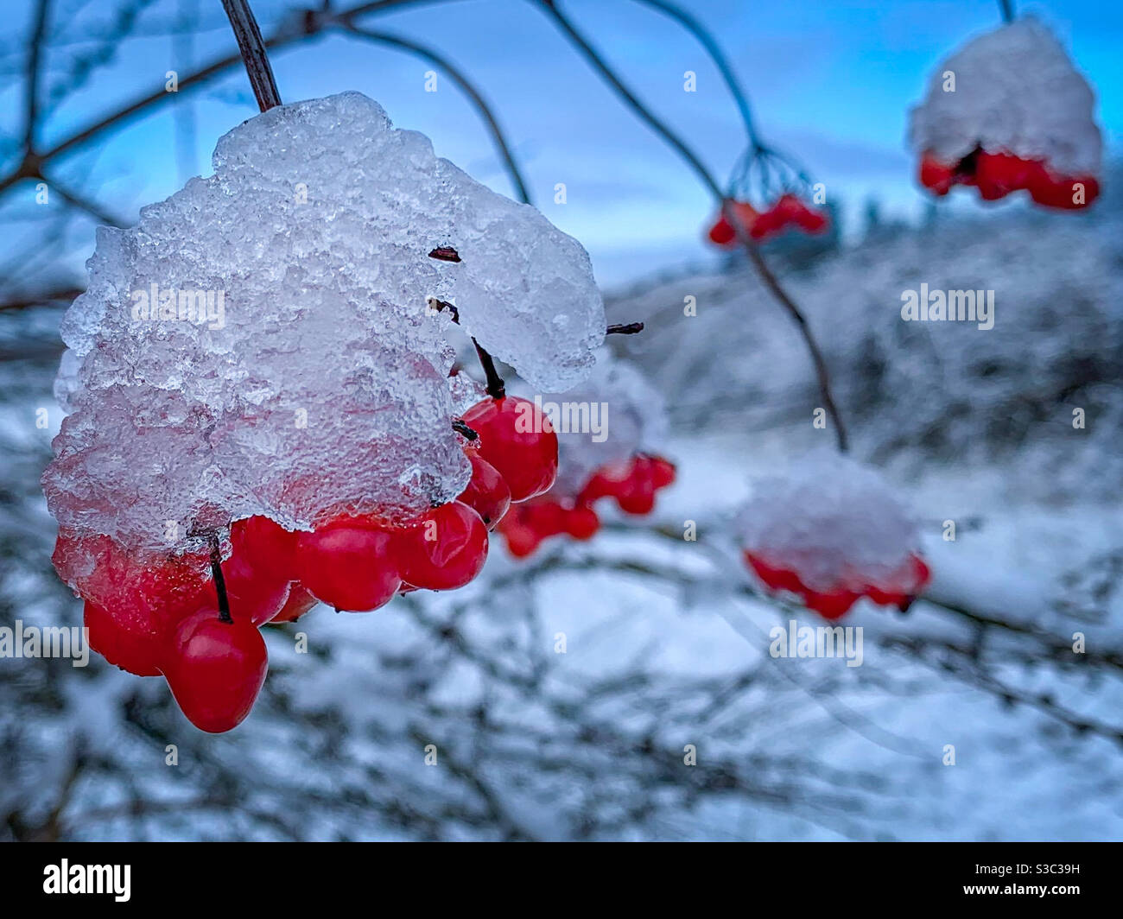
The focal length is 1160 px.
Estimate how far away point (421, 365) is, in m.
0.094
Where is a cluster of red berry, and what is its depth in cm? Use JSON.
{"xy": [296, 572], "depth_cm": 9.7}
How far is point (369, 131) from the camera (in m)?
0.098
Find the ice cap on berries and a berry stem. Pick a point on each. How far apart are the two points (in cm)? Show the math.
Ice cap on berries: at (304, 331), depth ≈ 9.2 cm
Berry stem: at (482, 353), depth ≈ 10.3 cm
Offset across the image ≈ 1.3 cm
Depth offset = 10.3 − 9.2 = 1.1 cm
Straight-line distance = √(offset across the image² + depth offset²) = √(1.3² + 1.1²) = 1.7 cm
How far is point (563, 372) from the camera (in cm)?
10.1
